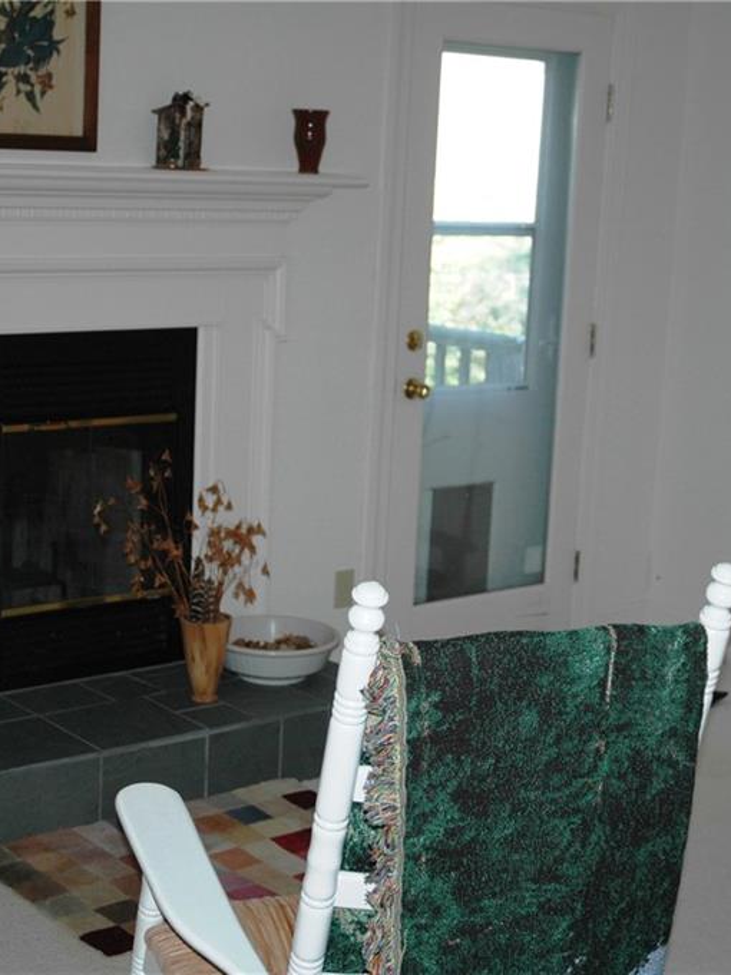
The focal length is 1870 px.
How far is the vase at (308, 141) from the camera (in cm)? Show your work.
Opposite edges: (311, 108), (308, 174)
Real span ≈ 17.8 cm
Apparent span = √((311 − 308)² + (174 − 108)²) = 66 px
Depth = focal length × real span / apparent span = 1870 × 17.8 / 66 = 504.3 cm
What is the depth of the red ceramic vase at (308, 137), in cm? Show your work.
Opposite edges: (311, 108), (308, 174)
Real span ≈ 17.8 cm
Apparent span = √((311 − 308)² + (174 − 108)²) = 66 px
Depth = focal length × real span / apparent span = 1870 × 17.8 / 66 = 504.3 cm
